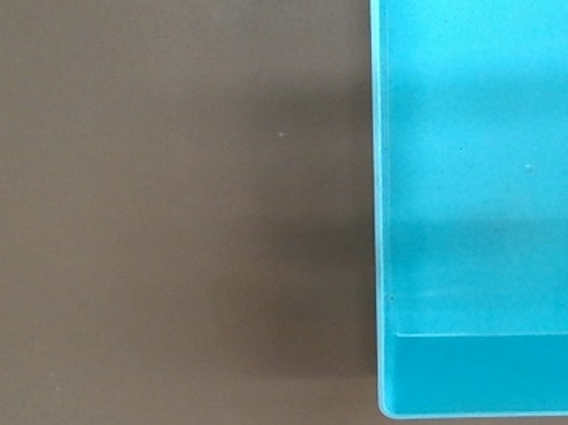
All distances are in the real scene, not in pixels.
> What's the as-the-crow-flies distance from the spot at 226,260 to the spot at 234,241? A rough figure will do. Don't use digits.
Two centimetres.
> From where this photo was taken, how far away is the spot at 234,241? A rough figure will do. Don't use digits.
Fifty centimetres.
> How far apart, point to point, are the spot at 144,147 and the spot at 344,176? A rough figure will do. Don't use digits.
Sixteen centimetres.
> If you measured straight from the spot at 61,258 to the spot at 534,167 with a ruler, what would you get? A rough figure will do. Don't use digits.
Forty centimetres.
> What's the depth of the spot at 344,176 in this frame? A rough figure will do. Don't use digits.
Forty-seven centimetres.
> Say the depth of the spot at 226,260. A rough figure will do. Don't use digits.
Fifty-one centimetres.
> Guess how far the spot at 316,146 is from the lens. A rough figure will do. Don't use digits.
Forty-seven centimetres.
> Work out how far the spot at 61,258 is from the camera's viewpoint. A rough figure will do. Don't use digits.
Fifty-three centimetres.
